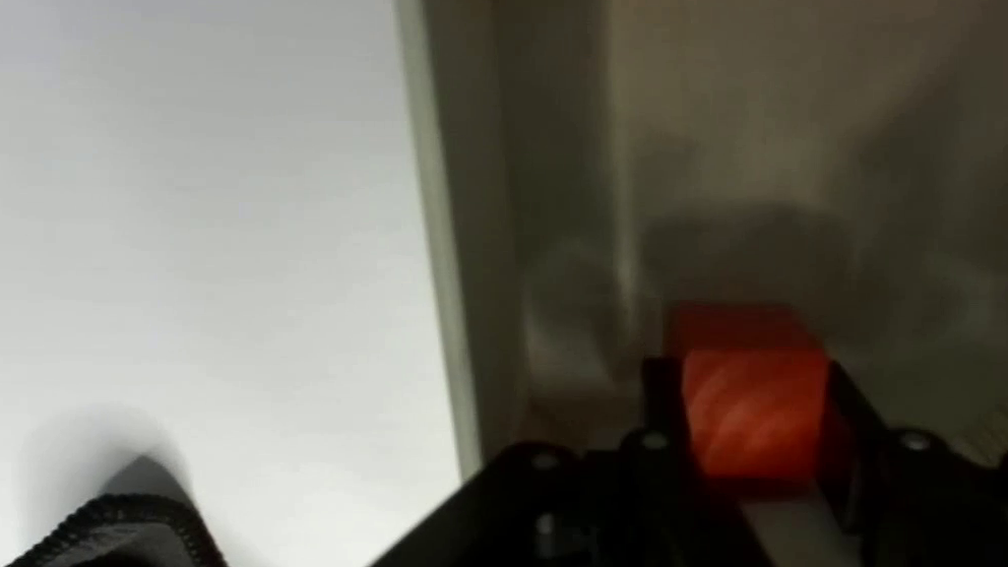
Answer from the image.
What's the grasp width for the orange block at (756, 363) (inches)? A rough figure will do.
1 in

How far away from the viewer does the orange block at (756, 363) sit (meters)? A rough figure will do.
0.15 m

